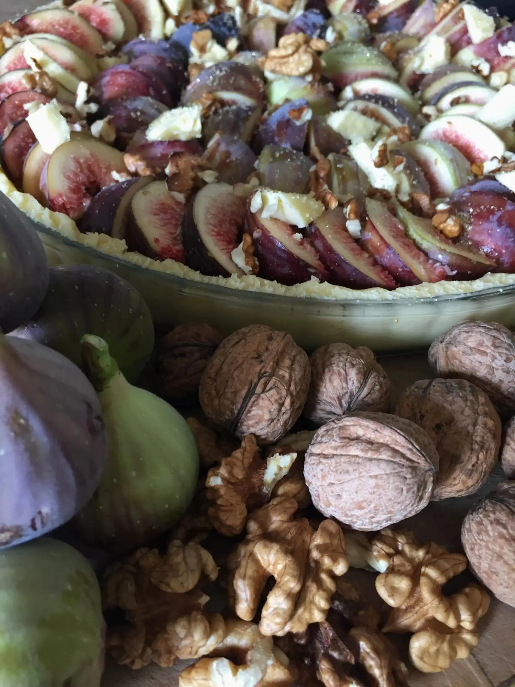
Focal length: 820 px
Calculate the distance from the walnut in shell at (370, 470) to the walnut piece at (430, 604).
The direct distance between the walnut in shell at (370, 470) and the walnut piece at (430, 604) works out to 4.3cm.
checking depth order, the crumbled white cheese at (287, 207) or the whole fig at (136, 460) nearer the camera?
Between the crumbled white cheese at (287, 207) and the whole fig at (136, 460), the one closer to the camera is the whole fig.
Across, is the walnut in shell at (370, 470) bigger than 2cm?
Yes
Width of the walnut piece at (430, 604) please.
The span of the walnut piece at (430, 604) from edge to edge is 2.9cm.
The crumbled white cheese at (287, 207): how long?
Taking its longest dimension, the crumbled white cheese at (287, 207) measures about 2.6cm.
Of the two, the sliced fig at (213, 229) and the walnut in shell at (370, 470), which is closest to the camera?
Between the sliced fig at (213, 229) and the walnut in shell at (370, 470), the lens is nearest to the walnut in shell.
